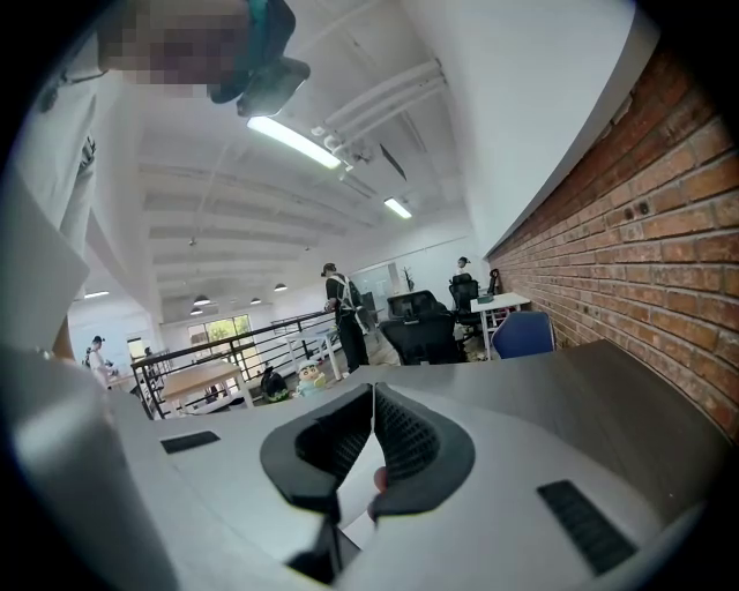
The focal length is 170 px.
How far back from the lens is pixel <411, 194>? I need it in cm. 400.5cm or so.
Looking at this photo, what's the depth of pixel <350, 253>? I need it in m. Estimated at 6.047m.
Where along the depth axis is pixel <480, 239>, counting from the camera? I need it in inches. Roughly 135.2in from the viewpoint.
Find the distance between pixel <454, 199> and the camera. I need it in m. The depth is 4.374m.
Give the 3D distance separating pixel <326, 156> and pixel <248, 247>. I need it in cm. 458.8cm
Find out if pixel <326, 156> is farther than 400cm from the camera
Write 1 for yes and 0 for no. 0
